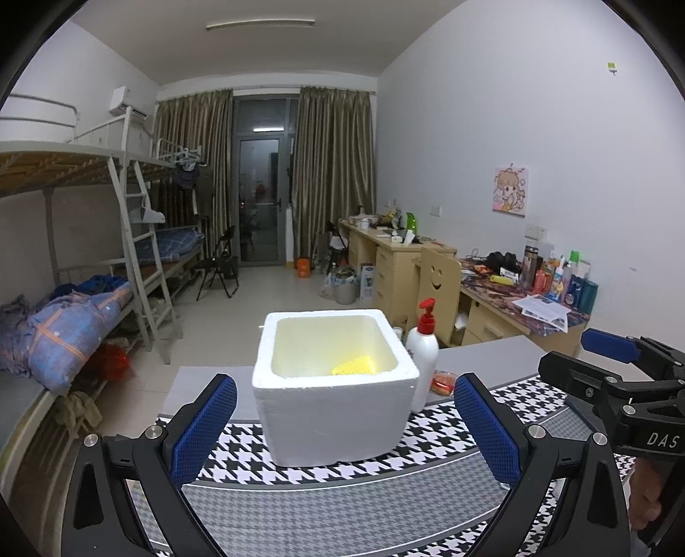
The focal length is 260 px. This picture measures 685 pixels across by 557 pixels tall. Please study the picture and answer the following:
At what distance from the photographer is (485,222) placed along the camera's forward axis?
1.604m

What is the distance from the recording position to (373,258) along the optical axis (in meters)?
2.707

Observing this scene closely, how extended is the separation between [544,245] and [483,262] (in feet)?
1.382

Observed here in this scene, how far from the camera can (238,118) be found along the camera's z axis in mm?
2970

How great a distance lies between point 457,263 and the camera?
3.542ft

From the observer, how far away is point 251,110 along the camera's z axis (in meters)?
2.974

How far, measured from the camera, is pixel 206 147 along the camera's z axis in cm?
287.3

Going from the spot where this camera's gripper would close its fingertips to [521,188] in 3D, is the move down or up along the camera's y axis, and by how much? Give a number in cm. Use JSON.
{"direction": "up", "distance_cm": 69.3}

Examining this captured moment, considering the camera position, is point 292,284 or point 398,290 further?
point 292,284

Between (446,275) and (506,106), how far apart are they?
1.288 metres

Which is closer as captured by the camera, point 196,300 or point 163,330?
point 163,330

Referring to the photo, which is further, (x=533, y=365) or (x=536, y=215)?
(x=536, y=215)

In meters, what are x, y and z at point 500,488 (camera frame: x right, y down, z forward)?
(0.222, 0.269, 0.252)

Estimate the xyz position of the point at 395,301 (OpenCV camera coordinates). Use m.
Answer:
(0.389, 0.025, 1.969)

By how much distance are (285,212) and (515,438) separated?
393.7 centimetres

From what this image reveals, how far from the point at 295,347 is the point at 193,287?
3.106 meters

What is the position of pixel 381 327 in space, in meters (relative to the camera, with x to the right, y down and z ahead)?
(0.052, 0.041, 0.365)

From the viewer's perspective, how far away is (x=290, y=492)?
10.56 inches

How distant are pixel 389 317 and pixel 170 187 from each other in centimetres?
343.7

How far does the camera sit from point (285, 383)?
0.249m

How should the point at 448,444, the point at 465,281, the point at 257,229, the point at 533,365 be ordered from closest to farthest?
the point at 448,444, the point at 533,365, the point at 465,281, the point at 257,229

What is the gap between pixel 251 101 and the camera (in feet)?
9.535

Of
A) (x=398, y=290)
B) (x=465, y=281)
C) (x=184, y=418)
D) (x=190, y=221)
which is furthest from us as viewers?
(x=190, y=221)

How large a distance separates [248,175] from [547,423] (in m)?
4.048

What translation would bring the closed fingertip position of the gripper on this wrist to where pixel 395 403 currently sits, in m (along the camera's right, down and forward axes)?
(0.057, 0.082, 0.145)

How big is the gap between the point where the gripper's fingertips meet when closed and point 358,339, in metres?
0.287

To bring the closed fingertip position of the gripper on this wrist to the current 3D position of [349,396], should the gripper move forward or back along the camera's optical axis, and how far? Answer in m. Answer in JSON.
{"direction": "forward", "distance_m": 0.129}
